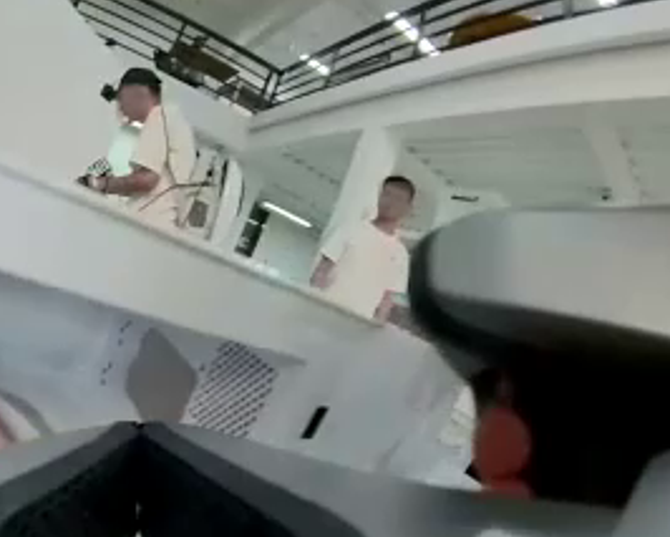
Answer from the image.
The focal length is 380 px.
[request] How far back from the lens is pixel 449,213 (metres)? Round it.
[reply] 2.54 m
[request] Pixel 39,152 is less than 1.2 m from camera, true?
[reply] no
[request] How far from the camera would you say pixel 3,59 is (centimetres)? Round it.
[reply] 194 cm
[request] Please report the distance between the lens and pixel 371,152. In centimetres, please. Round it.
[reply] 310 cm
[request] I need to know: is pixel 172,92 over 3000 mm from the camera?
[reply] yes
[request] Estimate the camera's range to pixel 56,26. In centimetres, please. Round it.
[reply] 218 cm
